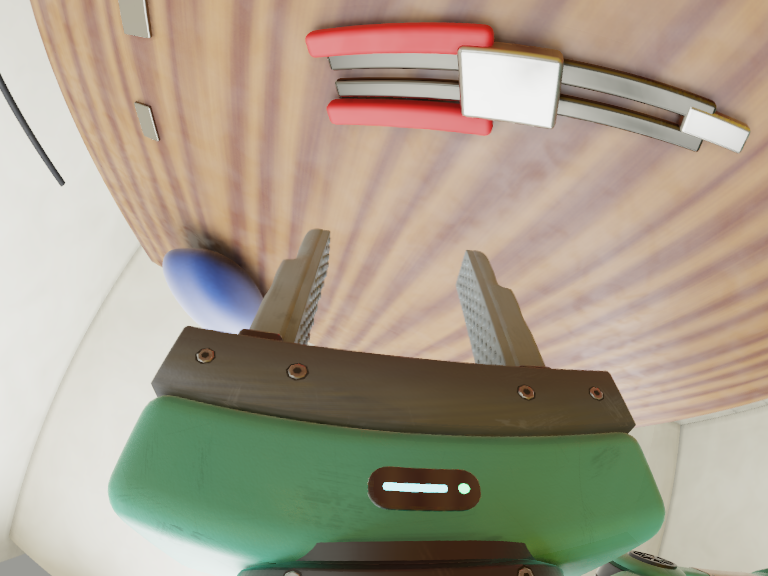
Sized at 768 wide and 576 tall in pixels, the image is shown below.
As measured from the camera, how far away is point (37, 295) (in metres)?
1.017

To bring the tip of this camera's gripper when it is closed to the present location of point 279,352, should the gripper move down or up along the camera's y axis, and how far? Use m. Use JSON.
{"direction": "down", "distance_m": 0.028}

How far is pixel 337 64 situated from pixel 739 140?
26.6 centimetres

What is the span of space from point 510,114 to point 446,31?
6.2cm

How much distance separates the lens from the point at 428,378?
0.075 metres

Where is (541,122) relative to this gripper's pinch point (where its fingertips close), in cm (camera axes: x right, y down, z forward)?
(8.8, -8.4, 2.0)

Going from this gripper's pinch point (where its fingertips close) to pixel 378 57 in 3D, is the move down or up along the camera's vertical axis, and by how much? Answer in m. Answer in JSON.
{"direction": "up", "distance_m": 0.131}

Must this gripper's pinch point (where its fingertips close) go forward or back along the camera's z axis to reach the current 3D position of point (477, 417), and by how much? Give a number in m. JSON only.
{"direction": "back", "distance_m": 0.096}

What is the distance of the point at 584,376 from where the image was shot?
8.1 cm

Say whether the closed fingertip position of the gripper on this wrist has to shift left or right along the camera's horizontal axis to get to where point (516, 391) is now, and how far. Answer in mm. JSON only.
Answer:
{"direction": "right", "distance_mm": 24}

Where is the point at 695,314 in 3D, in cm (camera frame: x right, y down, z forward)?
(32.4, 2.8, 27.6)

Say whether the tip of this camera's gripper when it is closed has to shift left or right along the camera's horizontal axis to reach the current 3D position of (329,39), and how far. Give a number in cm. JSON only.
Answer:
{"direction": "left", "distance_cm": 3.9}

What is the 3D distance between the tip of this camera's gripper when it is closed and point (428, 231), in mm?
185

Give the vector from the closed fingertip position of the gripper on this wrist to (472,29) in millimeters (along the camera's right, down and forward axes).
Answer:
(42, -126, -8)

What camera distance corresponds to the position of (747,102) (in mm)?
113

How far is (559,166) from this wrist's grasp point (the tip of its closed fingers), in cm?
15.1

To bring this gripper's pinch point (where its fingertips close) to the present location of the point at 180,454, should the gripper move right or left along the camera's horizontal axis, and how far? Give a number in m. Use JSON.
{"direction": "left", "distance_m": 0.040}

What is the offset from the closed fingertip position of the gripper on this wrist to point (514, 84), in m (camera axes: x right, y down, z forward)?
(0.068, -0.100, 0.007)

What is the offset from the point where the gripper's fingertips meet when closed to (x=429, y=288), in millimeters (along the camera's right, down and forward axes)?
(49, 14, 267)

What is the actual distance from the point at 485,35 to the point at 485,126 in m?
0.062
